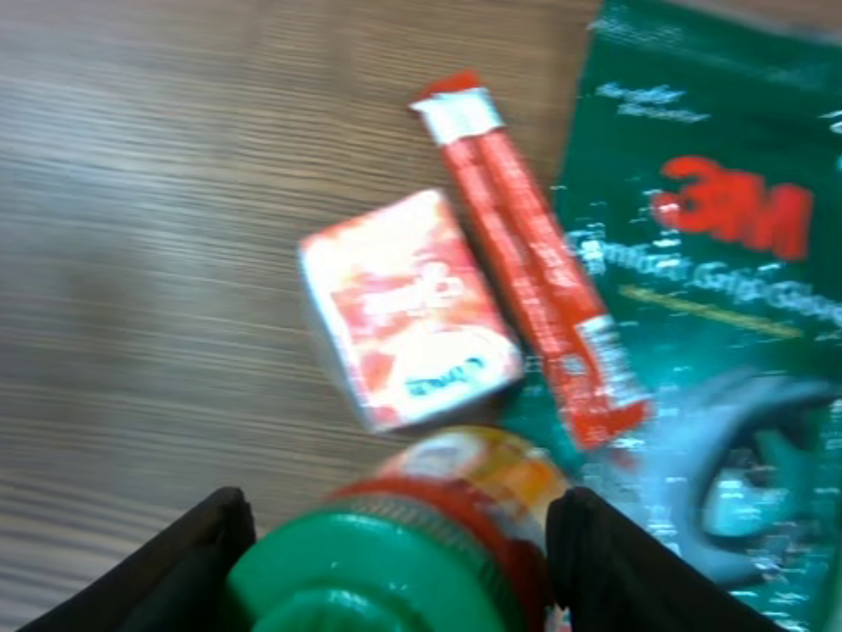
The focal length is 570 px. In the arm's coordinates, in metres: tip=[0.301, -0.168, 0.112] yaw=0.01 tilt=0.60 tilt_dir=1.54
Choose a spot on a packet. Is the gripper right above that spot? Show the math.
Packet: at (760, 148)
Spot straight below the gripper: (404, 519)
Offset right in the image ≈ 0.140 m
Offset up in the image ≈ 0.118 m
Image right, in the arm's axes = (cos(yaw), sin(yaw)) = (cos(0.01), sin(0.01)) = (1.000, 0.010)
Image up, in the arm's axes = (-sin(yaw), cos(yaw)) = (-0.010, 1.000)
Move = offset right × image right + offset up × image up = 0.140 × (1.000, 0.010) + 0.118 × (-0.010, 1.000) = (0.139, 0.119) m
Goal = tip + move = (0.301, -0.168) + (0.139, 0.119) = (0.440, -0.049) m
Length of the move = √(0.139² + 0.119²) = 0.183 m
Lined up (within 0.02 m)? 0.183 ≥ 0.02, so no
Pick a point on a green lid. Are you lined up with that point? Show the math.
Green lid: at (349, 571)
Spot straight below the gripper: (404, 519)
Offset right in the image ≈ -0.007 m
Offset up in the image ≈ -0.002 m
Image right, in the arm's axes = (cos(yaw), sin(yaw)) = (cos(0.01), sin(0.01)) = (1.000, 0.010)
Image up, in the arm's axes = (-sin(yaw), cos(yaw)) = (-0.010, 1.000)
Move = offset right × image right + offset up × image up = -0.007 × (1.000, 0.010) + (-0.002) × (-0.010, 1.000) = (-0.007, -0.002) m
Goal = tip + move = (0.301, -0.168) + (-0.007, -0.002) = (0.294, -0.170) m
Length of the move = √((-0.007)² + (-0.002)²) = 0.007 m
Lined up (within 0.02 m)? 0.007 < 0.02, so yes
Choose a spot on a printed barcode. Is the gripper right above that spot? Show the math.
Printed barcode: at (595, 330)
Spot straight below the gripper: (404, 519)
Offset right in the image ≈ 0.069 m
Offset up in the image ≈ 0.044 m
Image right, in the arm's axes = (cos(yaw), sin(yaw)) = (cos(0.01), sin(0.01)) = (1.000, 0.010)
Image up, in the arm's axes = (-sin(yaw), cos(yaw)) = (-0.010, 1.000)
Move = offset right × image right + offset up × image up = 0.069 × (1.000, 0.010) + 0.044 × (-0.010, 1.000) = (0.069, 0.045) m
Goal = tip + move = (0.301, -0.168) + (0.069, 0.045) = (0.370, -0.123) m
Length of the move = √(0.069² + 0.045²) = 0.082 m
Lined up (within 0.02 m)? 0.082 ≥ 0.02, so no
